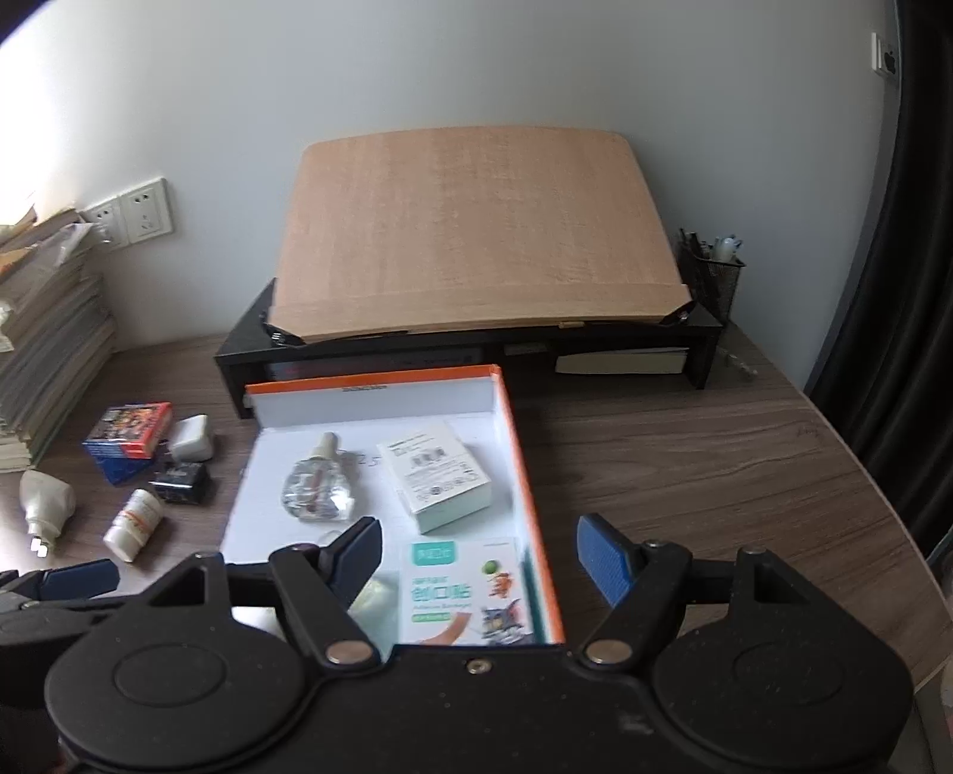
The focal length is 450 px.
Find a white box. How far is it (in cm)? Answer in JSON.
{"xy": [438, 480], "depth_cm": 30.2}
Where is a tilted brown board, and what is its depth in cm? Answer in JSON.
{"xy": [471, 239], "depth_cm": 38.9}
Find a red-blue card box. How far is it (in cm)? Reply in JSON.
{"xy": [128, 432], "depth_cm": 31.1}
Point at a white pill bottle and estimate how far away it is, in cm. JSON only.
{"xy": [134, 524], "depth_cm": 26.4}
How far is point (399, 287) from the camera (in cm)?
37.3
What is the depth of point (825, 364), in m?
0.656
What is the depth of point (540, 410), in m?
0.403
